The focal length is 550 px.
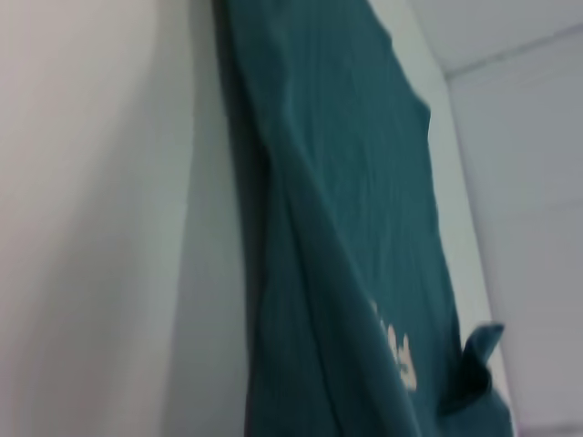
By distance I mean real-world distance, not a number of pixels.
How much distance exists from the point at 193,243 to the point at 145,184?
0.037 m

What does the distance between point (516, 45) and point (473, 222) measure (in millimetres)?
393

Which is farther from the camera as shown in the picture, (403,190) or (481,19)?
(481,19)

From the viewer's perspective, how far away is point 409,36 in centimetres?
96.0

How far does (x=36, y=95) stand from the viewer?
0.202 m

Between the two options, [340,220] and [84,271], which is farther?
[340,220]

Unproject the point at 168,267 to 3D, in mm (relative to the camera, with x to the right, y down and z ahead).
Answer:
(-51, 20, 240)

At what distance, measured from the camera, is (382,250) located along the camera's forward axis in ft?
1.628

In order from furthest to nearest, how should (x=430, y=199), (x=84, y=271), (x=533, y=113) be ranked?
(x=533, y=113), (x=430, y=199), (x=84, y=271)

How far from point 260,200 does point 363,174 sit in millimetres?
206

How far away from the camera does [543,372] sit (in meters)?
0.884

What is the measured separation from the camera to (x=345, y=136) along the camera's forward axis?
495 mm

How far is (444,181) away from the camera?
89.6 centimetres

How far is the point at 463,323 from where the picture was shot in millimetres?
722

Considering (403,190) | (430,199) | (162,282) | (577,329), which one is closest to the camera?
(162,282)

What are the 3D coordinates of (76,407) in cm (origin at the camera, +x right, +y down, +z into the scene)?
(-6.9, 6.1, 18.4)

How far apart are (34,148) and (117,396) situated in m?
0.092

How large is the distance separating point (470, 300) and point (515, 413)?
0.223 metres

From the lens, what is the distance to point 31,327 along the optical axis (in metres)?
0.177

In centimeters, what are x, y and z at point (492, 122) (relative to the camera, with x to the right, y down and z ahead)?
(41.6, -20.1, 112.6)

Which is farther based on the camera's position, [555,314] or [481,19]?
[481,19]

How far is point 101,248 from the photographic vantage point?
210 millimetres

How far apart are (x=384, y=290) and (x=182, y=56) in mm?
271
